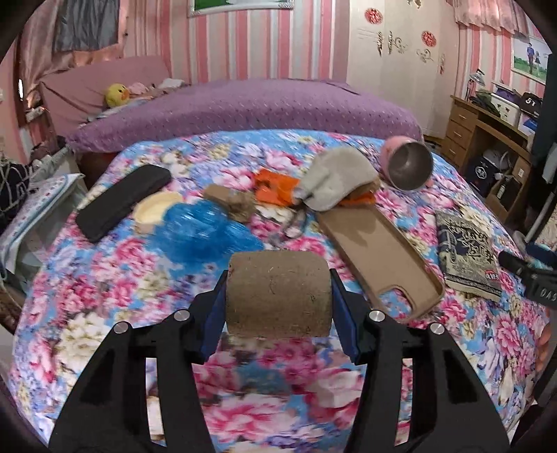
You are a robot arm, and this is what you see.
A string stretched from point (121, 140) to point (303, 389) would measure 123.4 centimeters.
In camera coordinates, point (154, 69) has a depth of 178.0 centimeters.
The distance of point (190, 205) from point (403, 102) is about 270.4 centimeters.
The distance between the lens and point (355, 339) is 6.6 centimeters.
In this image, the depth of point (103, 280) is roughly 15.2 centimeters.
